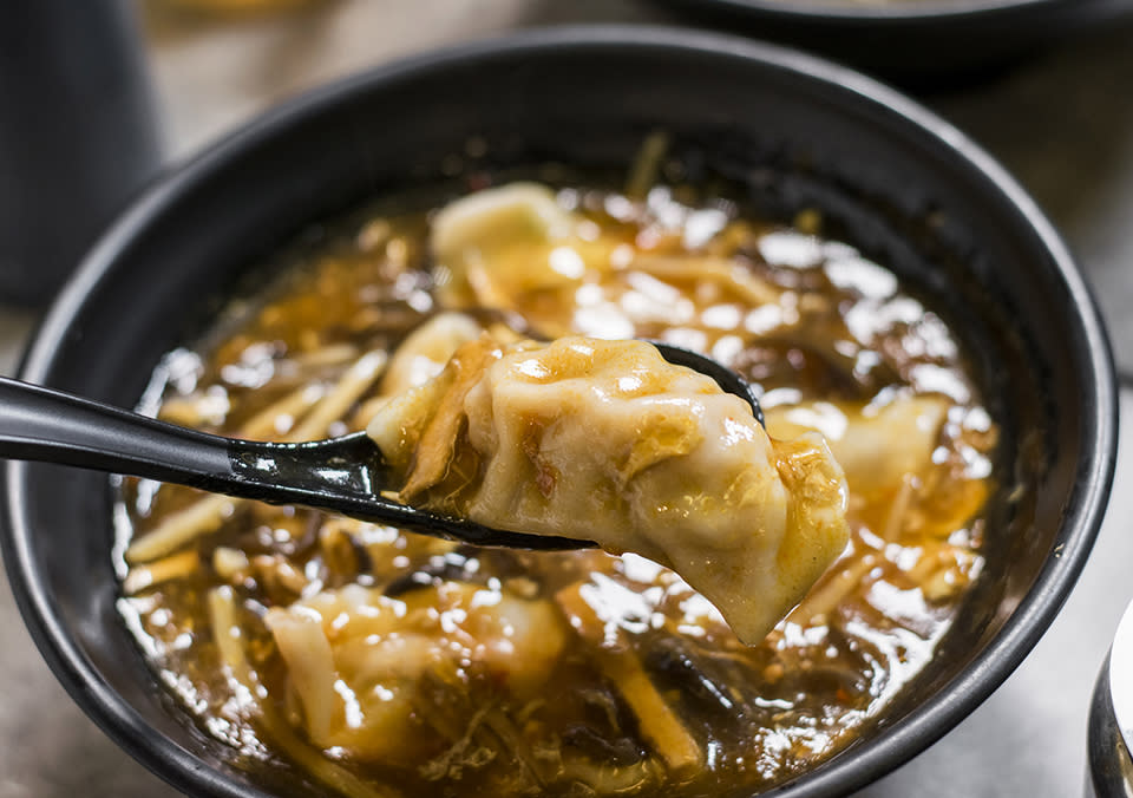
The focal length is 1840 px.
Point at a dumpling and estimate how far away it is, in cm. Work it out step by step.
Location: (623, 468)
Opposite edges: (397, 397), (846, 538)
Apparent span = sqrt((846 - 397)^2 + (538 - 397)^2) = 471 px
Actual span: about 6.5 cm
Depth = focal length * actual span / apparent span = 1840 * 6.5 / 471 = 25.4 cm
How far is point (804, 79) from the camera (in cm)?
33.4
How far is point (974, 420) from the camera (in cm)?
31.0
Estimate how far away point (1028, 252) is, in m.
0.297
